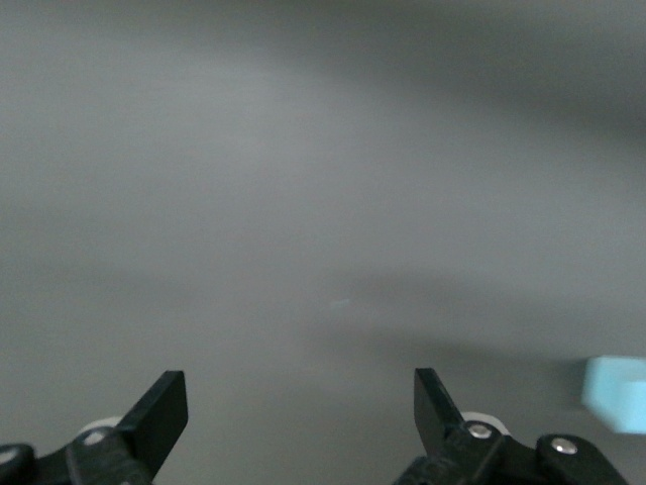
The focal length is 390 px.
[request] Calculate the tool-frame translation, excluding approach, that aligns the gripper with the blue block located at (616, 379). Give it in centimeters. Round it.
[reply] Move 34 centimeters to the right and 11 centimeters down.
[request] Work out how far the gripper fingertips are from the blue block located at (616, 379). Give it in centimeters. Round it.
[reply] Distance is 45 centimeters.
